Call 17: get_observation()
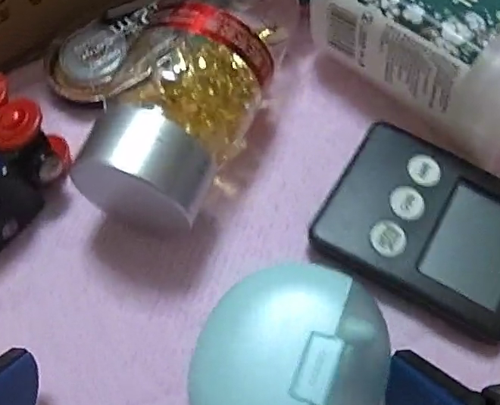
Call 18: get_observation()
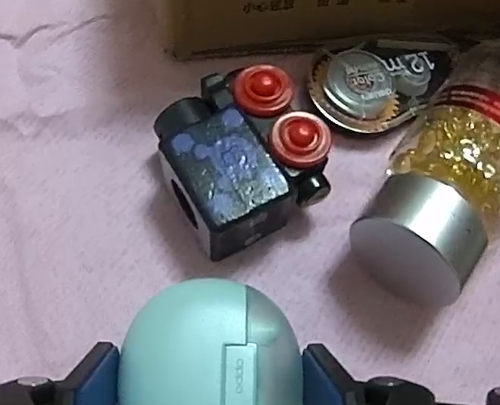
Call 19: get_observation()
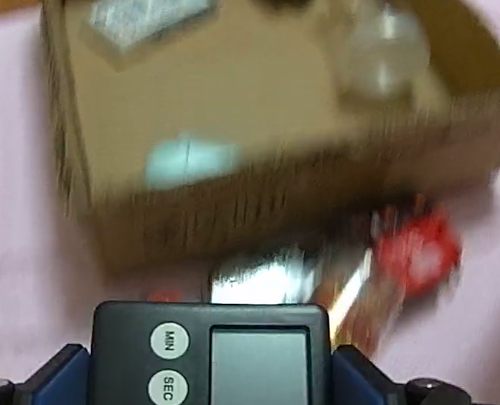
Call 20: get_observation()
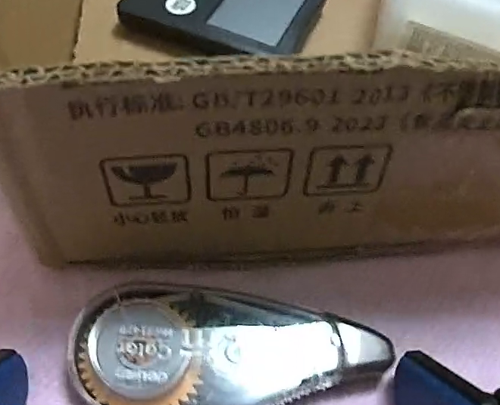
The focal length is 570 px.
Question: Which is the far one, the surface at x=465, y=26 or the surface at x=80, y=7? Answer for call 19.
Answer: surface at x=80, y=7

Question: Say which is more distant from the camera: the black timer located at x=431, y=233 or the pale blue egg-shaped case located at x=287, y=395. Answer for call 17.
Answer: black timer

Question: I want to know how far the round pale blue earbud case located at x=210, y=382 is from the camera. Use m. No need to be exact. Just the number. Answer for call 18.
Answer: 0.13

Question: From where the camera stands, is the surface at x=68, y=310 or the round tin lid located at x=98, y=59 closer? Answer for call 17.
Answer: surface at x=68, y=310

